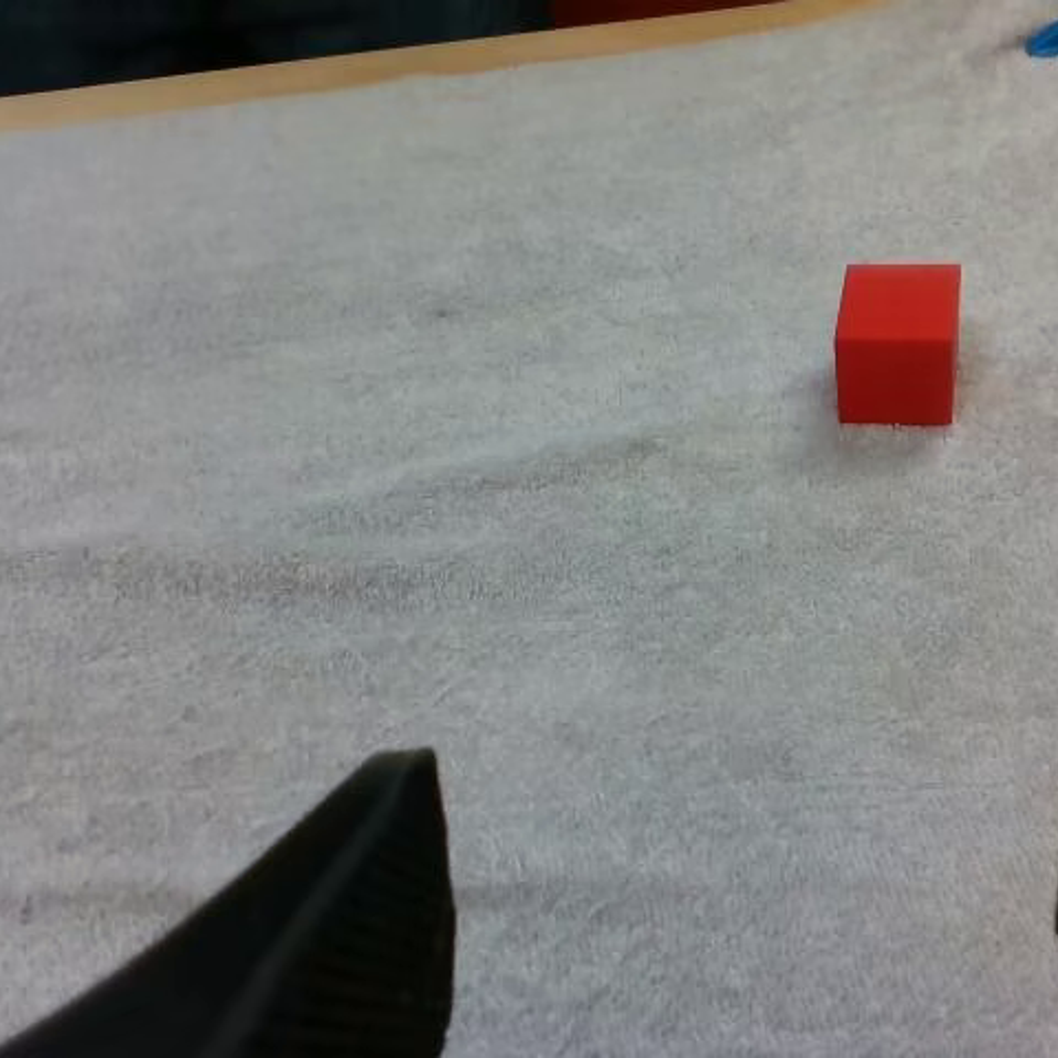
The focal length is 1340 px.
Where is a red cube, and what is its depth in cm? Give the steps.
Location: (898, 340)
Edge pixels: (897, 263), (897, 424)
Span in the image = 424 - 263 = 161 px
Real span ≈ 5.4 cm
Depth = focal length × real span / span in the image = 1340 × 5.4 / 161 = 44.9 cm
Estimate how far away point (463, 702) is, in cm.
40.0
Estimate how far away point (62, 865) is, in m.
0.379
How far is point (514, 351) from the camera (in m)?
0.510
